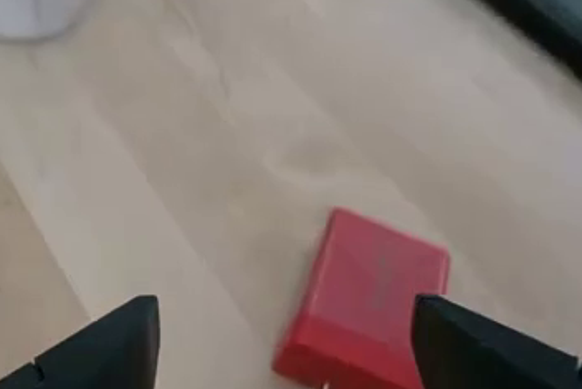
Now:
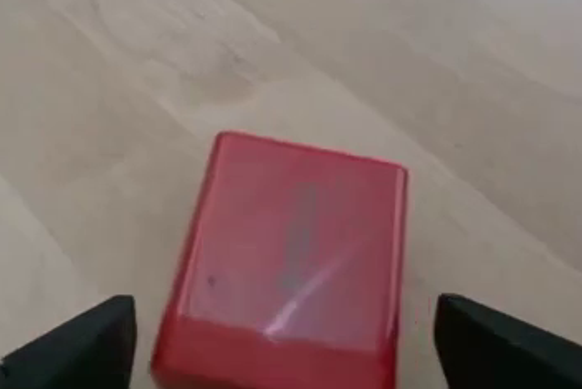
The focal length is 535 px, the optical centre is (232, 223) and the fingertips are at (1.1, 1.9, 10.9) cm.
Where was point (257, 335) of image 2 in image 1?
[355, 334]
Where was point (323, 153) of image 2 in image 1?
[398, 235]
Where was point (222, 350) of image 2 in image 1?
[333, 337]
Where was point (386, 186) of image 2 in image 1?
[435, 263]
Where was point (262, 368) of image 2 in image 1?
[357, 355]
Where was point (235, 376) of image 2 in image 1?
[341, 356]
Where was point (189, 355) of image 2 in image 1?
[313, 339]
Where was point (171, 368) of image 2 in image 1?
[301, 345]
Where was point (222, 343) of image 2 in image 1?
[333, 333]
